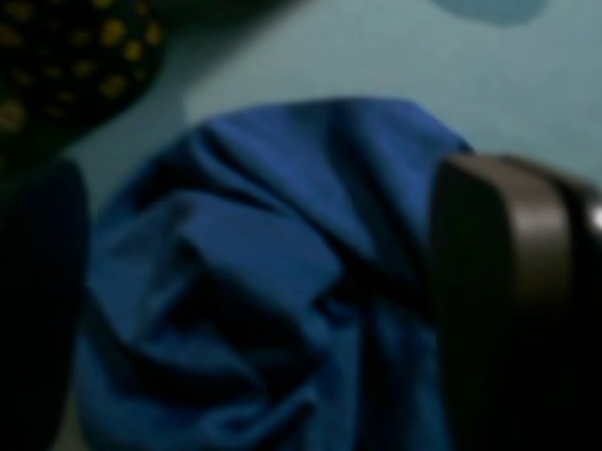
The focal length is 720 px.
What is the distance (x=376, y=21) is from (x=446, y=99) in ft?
0.18

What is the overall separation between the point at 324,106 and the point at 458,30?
8.3cm

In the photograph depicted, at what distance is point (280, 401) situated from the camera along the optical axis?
0.855 feet

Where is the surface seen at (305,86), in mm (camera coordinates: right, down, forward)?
(2, -65, 340)

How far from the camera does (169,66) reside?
1.162 ft

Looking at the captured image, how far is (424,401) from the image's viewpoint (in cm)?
25.6

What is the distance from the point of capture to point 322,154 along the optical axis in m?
0.30

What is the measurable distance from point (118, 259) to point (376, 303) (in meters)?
0.11

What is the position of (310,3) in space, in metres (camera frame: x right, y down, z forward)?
(0.005, -0.109, 0.359)

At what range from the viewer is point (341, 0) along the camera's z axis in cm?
35.8

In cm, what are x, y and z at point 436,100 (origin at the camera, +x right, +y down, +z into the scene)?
(6.1, -5.6, 33.0)

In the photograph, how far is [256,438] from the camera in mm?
253

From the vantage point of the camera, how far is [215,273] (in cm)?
26.3

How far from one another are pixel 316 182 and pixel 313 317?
0.06 meters

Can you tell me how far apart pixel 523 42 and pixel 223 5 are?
5.75 inches

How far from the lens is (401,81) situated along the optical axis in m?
0.34

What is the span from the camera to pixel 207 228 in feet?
0.89
